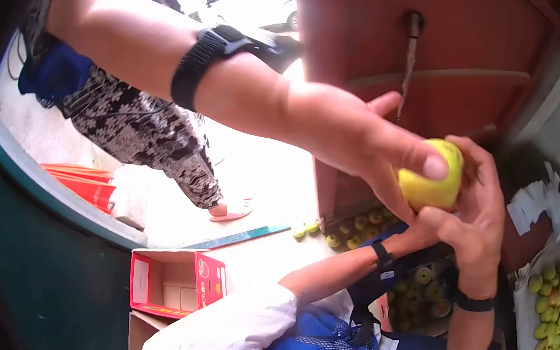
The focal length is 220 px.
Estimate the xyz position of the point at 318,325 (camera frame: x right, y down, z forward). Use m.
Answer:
(0.060, 0.277, 0.327)

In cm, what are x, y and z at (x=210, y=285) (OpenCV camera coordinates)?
(-29.0, 43.1, 75.2)

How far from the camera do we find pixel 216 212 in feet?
3.39

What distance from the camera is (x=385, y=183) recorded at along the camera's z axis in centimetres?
15.8

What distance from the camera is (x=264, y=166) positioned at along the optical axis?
1168 millimetres

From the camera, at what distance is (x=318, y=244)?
92.2cm

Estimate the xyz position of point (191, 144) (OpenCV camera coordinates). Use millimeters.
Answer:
(-237, -80, 541)

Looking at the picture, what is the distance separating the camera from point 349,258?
37.3 cm

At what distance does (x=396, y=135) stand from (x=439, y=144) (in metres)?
0.08

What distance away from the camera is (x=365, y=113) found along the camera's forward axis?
0.387ft

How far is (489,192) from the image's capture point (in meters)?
0.13

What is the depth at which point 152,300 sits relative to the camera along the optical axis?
0.81 meters

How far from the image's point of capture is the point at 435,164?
0.327 ft

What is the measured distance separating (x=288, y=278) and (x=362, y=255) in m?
0.15
